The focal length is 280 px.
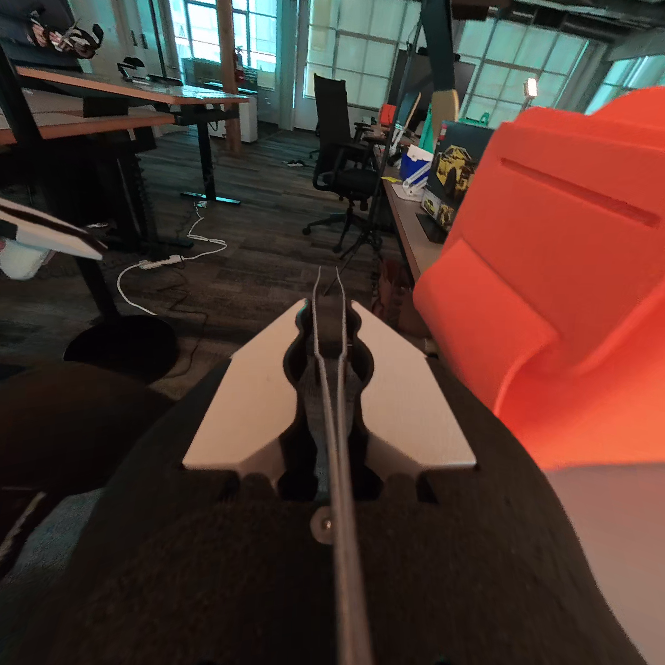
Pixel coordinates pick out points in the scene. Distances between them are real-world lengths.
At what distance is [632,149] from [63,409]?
0.582 meters

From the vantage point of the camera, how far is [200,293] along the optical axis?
1.570 metres

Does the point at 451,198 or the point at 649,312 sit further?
the point at 451,198

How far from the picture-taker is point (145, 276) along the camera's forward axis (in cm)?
161.6

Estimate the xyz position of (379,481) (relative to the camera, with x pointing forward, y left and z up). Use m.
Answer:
(0.284, -0.048, -0.152)

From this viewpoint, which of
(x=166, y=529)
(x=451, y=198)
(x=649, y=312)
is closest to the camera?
(x=166, y=529)

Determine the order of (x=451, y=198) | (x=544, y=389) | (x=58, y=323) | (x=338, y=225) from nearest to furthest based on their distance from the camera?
(x=544, y=389) < (x=451, y=198) < (x=58, y=323) < (x=338, y=225)

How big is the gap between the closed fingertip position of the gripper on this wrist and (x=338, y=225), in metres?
2.749

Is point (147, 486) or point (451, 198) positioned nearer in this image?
point (147, 486)

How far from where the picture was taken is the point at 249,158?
4.394 meters

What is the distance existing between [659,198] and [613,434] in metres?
0.191

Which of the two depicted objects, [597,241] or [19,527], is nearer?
[597,241]

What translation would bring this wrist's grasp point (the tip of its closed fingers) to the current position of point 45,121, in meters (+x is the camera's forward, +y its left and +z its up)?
(0.704, 0.879, 0.632)

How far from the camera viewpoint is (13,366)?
1054 millimetres

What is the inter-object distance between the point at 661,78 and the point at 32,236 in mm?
8680

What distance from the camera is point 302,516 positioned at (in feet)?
0.166

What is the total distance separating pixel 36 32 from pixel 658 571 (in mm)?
2702

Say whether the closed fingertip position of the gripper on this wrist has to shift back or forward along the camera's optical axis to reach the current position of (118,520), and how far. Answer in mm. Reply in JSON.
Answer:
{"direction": "back", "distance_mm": 99}

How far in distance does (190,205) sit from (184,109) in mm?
1104

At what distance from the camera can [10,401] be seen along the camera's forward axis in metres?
0.312

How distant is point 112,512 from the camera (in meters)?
0.055

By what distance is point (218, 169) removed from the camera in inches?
142.06

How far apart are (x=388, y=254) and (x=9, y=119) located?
2.131 metres

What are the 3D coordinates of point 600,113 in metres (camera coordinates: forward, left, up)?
(0.255, -0.245, 0.200)

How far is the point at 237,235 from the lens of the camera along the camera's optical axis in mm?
2217

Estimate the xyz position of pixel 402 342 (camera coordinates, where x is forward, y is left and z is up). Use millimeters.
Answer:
(102, -26, -4)

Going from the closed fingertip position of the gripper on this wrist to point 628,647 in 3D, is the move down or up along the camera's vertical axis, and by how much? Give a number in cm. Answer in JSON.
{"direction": "down", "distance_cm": 6.1}
